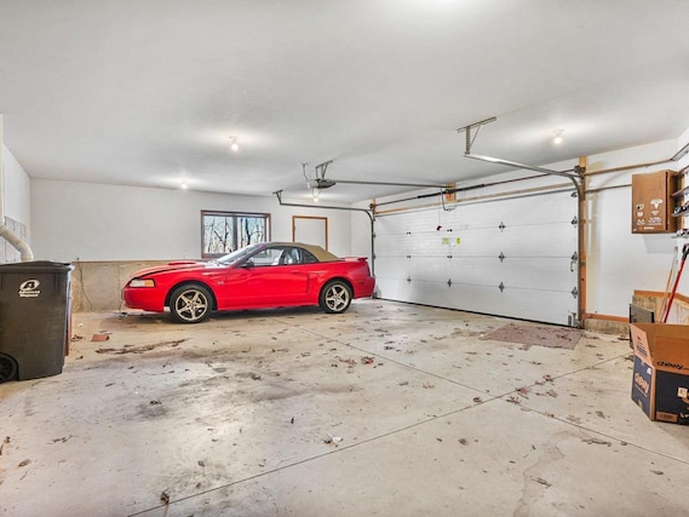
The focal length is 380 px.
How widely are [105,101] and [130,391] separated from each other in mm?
2533

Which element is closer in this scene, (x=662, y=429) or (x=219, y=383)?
(x=662, y=429)

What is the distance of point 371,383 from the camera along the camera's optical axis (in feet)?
10.1

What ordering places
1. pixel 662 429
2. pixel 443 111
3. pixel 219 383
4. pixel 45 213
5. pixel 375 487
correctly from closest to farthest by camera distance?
1. pixel 375 487
2. pixel 662 429
3. pixel 219 383
4. pixel 443 111
5. pixel 45 213

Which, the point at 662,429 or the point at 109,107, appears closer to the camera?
the point at 662,429

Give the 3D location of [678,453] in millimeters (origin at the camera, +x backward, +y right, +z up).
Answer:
(-2064, 1791, -1046)

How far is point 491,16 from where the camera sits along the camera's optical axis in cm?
216

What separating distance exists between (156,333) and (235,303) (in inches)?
49.2

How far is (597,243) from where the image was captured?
5389mm

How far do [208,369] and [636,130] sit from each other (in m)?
5.24

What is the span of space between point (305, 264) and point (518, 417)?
453 centimetres

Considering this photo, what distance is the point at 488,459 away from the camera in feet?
6.40

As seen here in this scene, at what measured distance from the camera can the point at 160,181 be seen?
6992mm

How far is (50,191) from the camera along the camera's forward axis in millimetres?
6729

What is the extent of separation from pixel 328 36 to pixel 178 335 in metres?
3.98

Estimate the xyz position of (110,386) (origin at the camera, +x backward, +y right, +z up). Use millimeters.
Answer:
(-2938, -1858, -1019)

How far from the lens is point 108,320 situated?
5960 millimetres

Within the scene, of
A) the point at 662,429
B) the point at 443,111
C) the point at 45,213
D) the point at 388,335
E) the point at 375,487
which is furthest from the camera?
the point at 45,213

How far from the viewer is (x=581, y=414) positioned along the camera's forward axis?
251 cm

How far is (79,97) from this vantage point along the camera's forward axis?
10.6ft

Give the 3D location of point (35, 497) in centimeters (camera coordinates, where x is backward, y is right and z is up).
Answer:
(-158, -133, -103)

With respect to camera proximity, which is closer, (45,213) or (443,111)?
(443,111)

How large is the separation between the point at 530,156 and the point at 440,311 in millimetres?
3068
